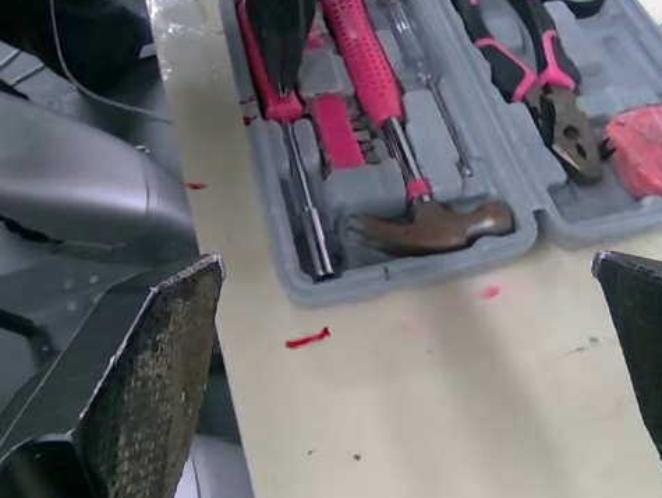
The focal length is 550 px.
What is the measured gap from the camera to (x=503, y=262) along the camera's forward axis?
0.25 metres

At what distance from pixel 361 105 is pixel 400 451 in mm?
168

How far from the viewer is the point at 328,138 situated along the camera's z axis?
0.26m

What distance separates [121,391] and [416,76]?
262 millimetres

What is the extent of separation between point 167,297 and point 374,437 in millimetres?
163

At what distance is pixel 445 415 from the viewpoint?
0.22m

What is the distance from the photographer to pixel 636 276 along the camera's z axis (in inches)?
3.35

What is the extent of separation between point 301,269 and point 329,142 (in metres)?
0.07

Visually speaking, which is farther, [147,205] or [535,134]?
[147,205]

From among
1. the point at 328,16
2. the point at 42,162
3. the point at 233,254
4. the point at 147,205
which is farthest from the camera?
the point at 147,205

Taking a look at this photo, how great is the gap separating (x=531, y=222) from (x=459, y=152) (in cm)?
5.0

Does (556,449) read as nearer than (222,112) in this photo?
Yes

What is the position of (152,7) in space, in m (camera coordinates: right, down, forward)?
(-0.109, -0.148, 0.333)

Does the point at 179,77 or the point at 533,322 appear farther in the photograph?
the point at 179,77

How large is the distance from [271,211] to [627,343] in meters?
0.18

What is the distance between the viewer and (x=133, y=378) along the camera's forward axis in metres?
0.07

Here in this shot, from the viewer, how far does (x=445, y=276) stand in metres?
0.24

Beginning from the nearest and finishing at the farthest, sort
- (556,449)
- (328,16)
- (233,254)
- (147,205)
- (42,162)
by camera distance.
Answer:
(556,449)
(233,254)
(328,16)
(42,162)
(147,205)

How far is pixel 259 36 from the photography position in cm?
26.4

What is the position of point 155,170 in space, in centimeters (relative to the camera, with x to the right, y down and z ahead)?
(-15.2, -6.8, 47.6)

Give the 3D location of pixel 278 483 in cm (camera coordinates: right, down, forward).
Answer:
(-2.0, 9.0, 21.0)

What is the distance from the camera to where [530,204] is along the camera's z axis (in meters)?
0.25

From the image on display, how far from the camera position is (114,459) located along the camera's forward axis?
2.46 inches
